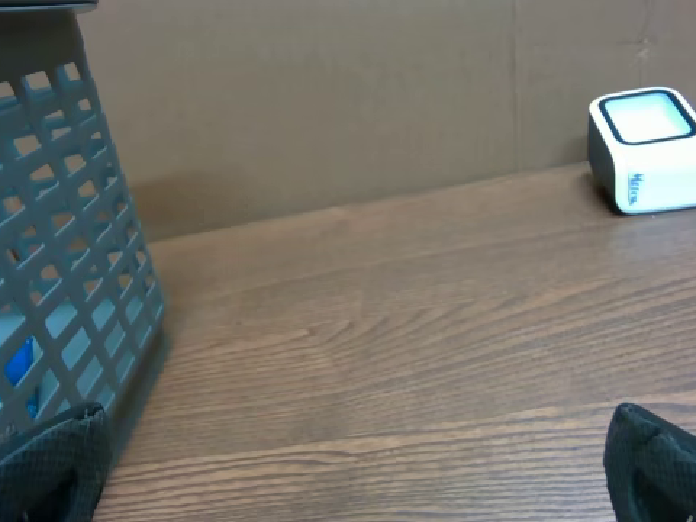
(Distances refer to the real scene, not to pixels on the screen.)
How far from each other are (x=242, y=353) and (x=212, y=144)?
32.3 cm

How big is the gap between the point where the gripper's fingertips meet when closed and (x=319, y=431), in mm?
234

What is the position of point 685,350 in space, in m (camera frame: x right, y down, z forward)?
(0.223, 0.059, 0.306)

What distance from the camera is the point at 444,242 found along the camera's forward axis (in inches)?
19.38

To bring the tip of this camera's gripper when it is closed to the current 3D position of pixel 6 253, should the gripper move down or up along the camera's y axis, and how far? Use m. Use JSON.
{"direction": "up", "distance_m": 0.038}

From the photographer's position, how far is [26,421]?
0.825 ft

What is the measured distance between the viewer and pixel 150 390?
38.7cm

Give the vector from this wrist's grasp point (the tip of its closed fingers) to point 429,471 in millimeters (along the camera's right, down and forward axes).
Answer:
(48, 88, 177)

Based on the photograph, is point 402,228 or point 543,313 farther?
point 402,228

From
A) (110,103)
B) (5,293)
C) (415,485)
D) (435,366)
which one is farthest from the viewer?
(110,103)

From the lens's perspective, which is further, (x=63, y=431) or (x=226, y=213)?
(x=226, y=213)

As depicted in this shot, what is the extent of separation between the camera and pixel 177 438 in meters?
0.34

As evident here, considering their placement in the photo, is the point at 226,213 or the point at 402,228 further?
the point at 226,213

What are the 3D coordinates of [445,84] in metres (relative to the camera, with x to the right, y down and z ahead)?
(0.118, -0.212, 0.565)

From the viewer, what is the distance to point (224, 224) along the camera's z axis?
0.67 meters

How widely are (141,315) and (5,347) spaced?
0.14 meters

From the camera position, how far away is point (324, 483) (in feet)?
0.92

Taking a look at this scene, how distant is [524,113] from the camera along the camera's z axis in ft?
1.90

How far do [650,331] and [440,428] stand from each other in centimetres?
16.7

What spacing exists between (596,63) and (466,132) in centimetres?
16.6

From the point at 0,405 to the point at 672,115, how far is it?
23.08 inches

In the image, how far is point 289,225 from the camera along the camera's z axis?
61.8 cm

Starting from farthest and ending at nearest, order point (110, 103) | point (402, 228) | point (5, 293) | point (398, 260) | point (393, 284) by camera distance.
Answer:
point (110, 103) → point (402, 228) → point (398, 260) → point (393, 284) → point (5, 293)

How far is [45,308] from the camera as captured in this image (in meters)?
0.27

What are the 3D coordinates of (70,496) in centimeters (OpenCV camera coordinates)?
(-4.9, 4.2, 8.3)

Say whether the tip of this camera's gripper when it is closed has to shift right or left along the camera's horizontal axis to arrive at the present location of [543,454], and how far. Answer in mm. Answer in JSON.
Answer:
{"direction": "right", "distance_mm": 111}

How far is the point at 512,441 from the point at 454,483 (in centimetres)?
4.4
